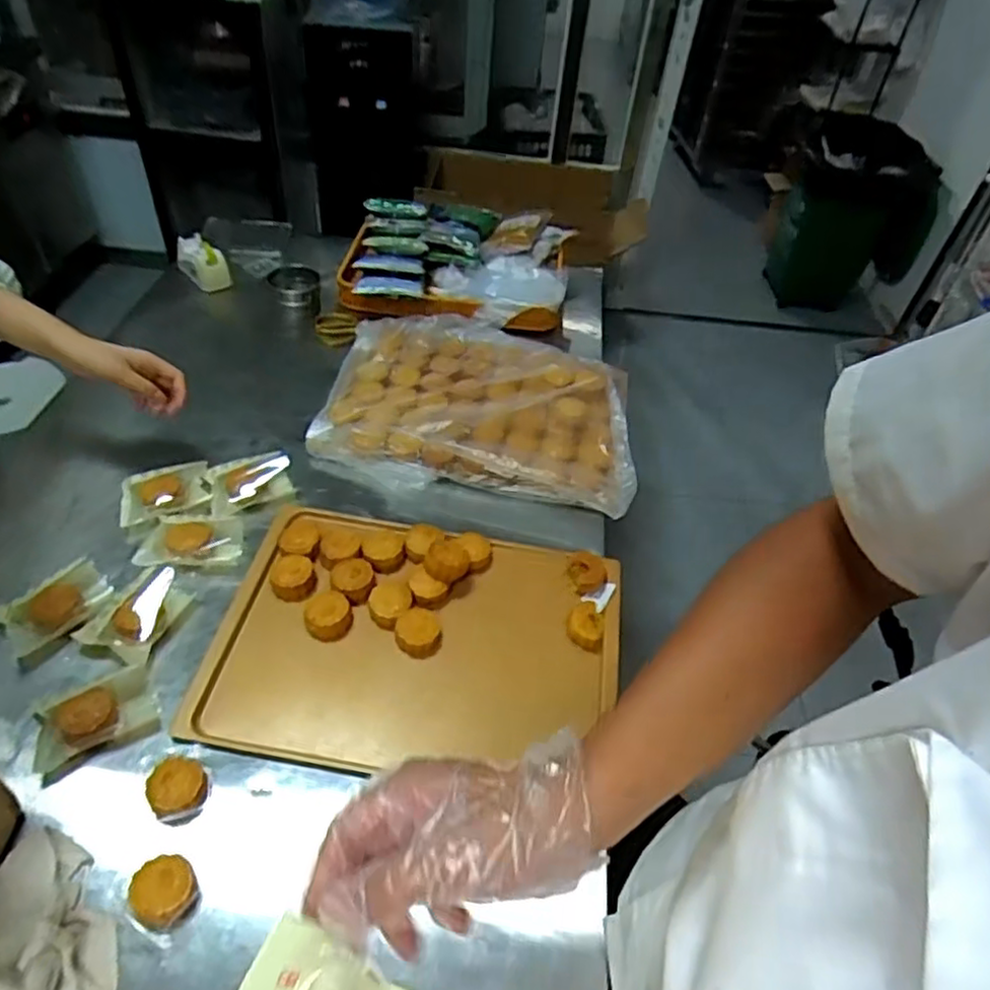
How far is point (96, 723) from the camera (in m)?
0.653
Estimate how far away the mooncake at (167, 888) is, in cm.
57.8
